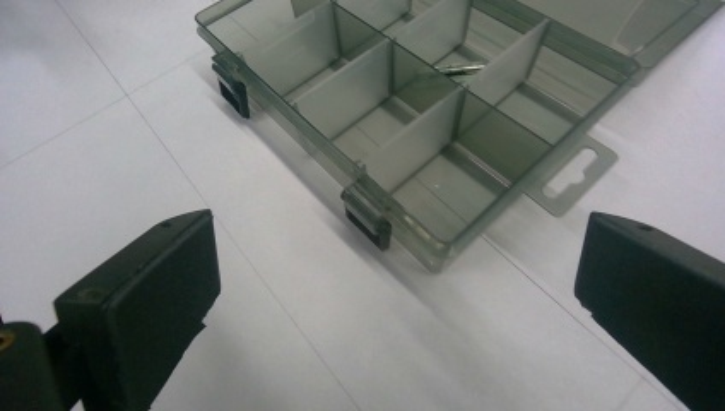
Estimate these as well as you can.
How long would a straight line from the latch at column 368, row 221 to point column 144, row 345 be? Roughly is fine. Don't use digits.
One hundred five millimetres
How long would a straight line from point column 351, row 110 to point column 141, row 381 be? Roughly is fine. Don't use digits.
One hundred sixty-seven millimetres
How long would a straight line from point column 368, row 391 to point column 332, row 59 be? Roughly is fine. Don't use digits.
One hundred ninety millimetres
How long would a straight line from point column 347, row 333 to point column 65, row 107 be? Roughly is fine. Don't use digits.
Two hundred forty-one millimetres
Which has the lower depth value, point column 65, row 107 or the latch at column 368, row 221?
The latch at column 368, row 221
